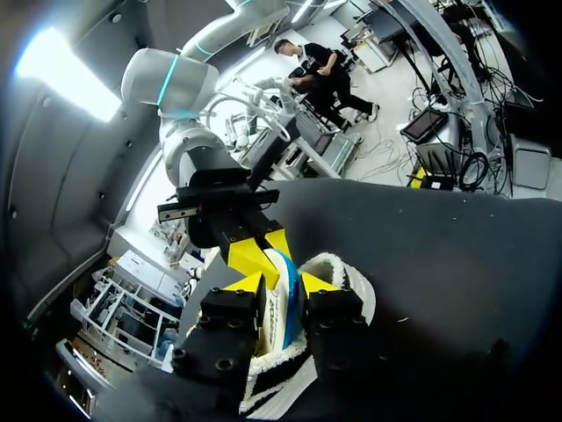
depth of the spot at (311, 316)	3.0 inches
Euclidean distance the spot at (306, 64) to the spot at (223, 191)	90.4 inches
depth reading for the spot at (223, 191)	6.8 inches
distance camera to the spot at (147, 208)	146.7 inches
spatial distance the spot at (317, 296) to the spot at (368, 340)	1.4 inches
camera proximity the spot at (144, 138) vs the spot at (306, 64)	the spot at (306, 64)
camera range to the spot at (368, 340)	2.2 inches
